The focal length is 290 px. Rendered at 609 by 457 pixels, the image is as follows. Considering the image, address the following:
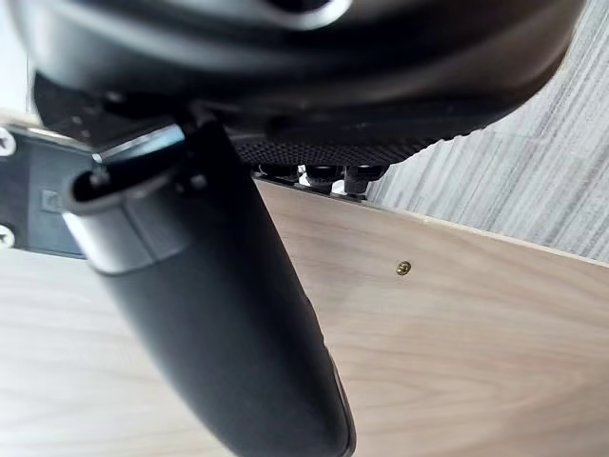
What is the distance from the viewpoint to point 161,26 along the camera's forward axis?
39 millimetres

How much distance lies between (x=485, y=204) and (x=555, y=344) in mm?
686

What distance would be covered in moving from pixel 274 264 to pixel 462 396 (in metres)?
0.267

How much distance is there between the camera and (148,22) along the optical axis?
38 millimetres

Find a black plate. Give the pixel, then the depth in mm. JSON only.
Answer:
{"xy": [38, 205], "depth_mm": 100}

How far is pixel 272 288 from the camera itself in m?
0.064

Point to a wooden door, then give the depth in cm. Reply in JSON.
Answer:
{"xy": [475, 363], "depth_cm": 23.9}

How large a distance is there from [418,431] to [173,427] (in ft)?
0.645

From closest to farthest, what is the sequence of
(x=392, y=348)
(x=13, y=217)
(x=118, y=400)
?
1. (x=13, y=217)
2. (x=118, y=400)
3. (x=392, y=348)

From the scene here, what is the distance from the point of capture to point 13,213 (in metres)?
0.101

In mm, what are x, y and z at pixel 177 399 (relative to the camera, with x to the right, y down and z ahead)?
(-79, 99, 171)

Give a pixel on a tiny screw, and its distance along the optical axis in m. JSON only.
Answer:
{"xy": [403, 268], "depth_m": 0.185}

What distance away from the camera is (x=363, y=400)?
0.215 metres

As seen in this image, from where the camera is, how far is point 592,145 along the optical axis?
0.735m

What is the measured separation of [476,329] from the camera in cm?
22.5

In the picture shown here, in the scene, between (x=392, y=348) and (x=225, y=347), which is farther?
(x=392, y=348)

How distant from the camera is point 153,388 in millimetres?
164

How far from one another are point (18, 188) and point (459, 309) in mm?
250

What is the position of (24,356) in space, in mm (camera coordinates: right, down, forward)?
(-140, 61, 138)

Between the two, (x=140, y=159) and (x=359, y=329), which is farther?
(x=359, y=329)
